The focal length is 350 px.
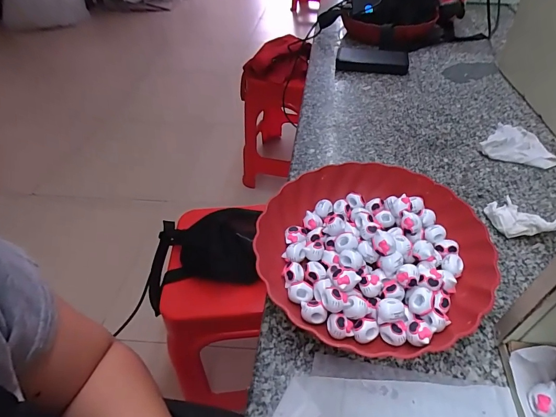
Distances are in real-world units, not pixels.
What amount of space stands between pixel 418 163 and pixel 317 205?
206 millimetres

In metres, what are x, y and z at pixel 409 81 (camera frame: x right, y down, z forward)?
(0.298, -0.286, 0.748)

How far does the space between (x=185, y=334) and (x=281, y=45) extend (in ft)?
3.96

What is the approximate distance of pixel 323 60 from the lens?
0.84m

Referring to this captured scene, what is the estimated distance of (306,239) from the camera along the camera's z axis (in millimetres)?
406

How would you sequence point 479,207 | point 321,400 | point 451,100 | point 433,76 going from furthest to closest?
1. point 433,76
2. point 451,100
3. point 479,207
4. point 321,400

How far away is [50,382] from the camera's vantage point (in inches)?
11.77

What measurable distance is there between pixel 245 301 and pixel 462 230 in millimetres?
424

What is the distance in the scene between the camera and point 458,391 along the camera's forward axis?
28.7 centimetres

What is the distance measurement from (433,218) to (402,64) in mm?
504

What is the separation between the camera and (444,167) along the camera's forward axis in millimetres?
517

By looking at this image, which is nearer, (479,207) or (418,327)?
(418,327)

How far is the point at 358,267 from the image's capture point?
0.35m

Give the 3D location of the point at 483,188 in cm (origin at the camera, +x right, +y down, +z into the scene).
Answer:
(30.0, -2.9, 47.5)

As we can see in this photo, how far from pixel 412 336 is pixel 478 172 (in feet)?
1.07

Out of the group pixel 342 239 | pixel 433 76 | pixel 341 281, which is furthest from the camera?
pixel 433 76

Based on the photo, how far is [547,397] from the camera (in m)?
0.25

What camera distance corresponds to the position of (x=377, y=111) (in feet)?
2.13

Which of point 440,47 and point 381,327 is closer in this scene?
point 381,327

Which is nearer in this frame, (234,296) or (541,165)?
(541,165)

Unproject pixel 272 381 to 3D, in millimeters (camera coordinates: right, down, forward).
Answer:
(-3, 154, 312)

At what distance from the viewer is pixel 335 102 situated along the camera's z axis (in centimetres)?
68.2

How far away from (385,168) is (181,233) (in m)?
0.48
